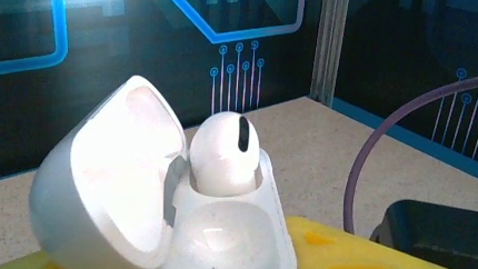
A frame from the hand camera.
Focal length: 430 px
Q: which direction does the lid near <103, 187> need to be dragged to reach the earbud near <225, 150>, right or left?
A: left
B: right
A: B: right
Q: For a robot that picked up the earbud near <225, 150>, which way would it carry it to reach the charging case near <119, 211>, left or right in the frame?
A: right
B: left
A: B: left
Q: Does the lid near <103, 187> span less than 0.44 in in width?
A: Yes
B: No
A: B: No
